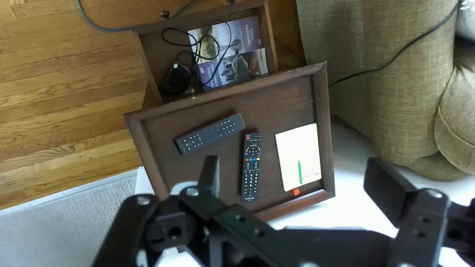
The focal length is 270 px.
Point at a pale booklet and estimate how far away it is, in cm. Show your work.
Pixel: (297, 141)
Edge pixels: (279, 160), (319, 154)
Span in the image = √((319 - 279)² + (160 - 154)²) = 40 px
Physical span ≈ 12.4 cm
Depth = focal length · physical span / span in the image = 270 · 12.4 / 40 = 83.7 cm
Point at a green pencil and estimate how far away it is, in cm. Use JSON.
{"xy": [299, 160], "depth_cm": 79.5}
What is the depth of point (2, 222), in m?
1.310
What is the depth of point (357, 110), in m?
1.018
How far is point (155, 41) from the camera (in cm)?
78.0
